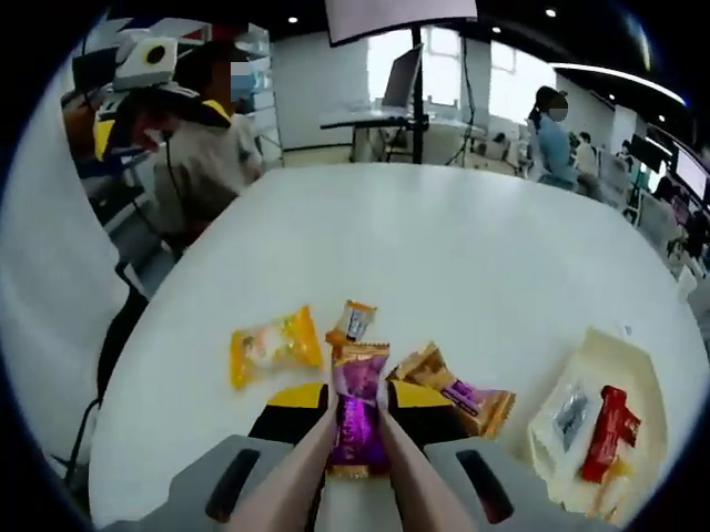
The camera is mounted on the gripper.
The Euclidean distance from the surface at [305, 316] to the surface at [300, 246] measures 11.6 cm.
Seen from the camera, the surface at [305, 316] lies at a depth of 16.8 cm.
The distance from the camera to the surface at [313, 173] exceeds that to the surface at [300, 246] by 20.8 cm.
